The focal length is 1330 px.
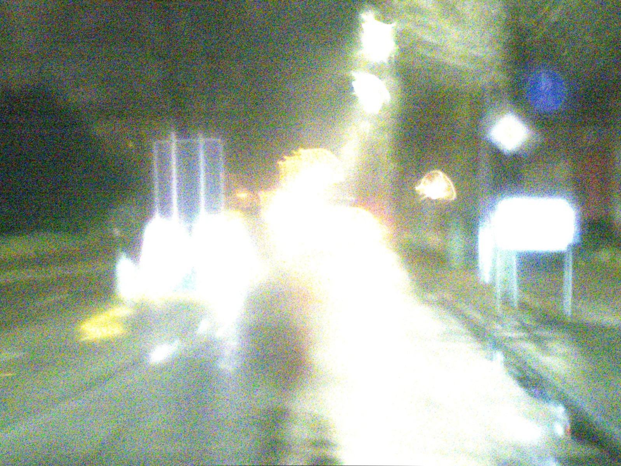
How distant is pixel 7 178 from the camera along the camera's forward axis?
186ft

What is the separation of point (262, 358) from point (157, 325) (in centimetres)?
210

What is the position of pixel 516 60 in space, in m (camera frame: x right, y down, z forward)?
(2.93, -2.44, 18.95)

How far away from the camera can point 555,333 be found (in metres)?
16.8

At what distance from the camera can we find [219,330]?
25.1m

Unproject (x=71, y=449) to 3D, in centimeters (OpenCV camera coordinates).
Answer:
(-157, 141, 871)

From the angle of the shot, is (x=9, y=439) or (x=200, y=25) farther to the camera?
(x=200, y=25)

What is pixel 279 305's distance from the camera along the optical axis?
25050mm

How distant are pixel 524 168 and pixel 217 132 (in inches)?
315

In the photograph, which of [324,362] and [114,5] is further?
[114,5]

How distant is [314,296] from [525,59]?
7.50 meters

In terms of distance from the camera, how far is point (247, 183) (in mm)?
25022

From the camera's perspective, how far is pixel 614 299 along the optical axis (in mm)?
18504

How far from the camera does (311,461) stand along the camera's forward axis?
28.1 feet

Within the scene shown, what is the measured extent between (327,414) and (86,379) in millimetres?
2806

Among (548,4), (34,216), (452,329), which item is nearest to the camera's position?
(452,329)

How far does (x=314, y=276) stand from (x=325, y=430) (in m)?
15.1

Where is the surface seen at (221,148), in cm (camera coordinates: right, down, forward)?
(-168, -160, 2521)

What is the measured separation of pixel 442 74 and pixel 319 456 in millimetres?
11013

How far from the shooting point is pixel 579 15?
18899 mm

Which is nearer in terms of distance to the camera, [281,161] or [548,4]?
[548,4]

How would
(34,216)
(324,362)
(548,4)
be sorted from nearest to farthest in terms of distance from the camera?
(324,362), (548,4), (34,216)

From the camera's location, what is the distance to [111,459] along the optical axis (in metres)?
8.63
